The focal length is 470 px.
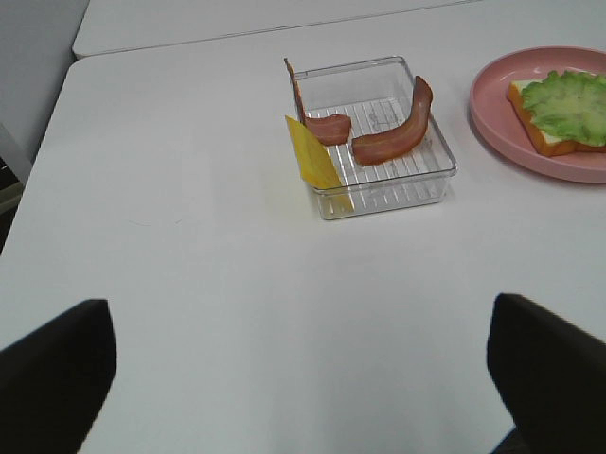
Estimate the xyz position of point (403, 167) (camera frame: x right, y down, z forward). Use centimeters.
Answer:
(10.8, -4.0, 49.1)

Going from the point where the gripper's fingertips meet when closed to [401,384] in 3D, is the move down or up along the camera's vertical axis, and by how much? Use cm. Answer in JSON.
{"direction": "down", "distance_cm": 10.1}

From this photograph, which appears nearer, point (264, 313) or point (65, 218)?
point (264, 313)

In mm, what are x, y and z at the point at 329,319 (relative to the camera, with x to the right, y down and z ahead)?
(23, 94, 388)

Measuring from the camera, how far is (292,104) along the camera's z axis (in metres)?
0.58

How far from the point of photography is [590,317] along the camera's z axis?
1.219 ft

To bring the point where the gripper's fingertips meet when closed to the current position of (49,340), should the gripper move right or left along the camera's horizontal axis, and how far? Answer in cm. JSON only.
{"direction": "left", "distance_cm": 5.0}

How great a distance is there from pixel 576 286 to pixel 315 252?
219 mm

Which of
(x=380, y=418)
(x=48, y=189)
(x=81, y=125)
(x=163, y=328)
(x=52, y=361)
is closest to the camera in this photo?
(x=52, y=361)

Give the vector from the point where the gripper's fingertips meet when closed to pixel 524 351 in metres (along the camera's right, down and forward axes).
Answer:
(0.050, 0.001, -0.016)

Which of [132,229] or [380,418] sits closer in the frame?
[380,418]

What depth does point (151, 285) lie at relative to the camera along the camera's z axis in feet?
1.39

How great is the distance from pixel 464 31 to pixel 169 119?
0.41m

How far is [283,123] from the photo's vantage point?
0.56 m

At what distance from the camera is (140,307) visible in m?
0.41

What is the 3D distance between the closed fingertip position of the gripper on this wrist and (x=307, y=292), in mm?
289

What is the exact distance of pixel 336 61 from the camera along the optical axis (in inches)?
24.81

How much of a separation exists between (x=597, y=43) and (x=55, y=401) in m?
0.71

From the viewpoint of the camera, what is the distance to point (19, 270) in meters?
0.45

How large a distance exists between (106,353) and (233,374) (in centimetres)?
26.8

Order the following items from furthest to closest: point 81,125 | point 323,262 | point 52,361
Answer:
point 81,125
point 323,262
point 52,361

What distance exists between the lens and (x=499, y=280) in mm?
399

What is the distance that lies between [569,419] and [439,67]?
1.869 feet

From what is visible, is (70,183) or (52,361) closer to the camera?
(52,361)

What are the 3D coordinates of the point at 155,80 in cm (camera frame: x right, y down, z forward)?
(-19.7, -17.0, 63.6)

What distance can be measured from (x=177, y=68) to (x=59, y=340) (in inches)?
24.00

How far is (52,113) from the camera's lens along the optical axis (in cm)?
61.2
